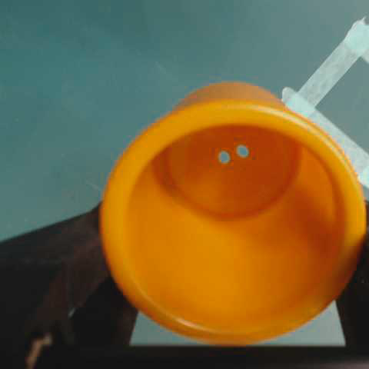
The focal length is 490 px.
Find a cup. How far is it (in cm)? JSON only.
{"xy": [234, 231], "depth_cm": 15.6}
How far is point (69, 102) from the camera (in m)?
0.240
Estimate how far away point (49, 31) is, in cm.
23.1
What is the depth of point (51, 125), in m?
0.242
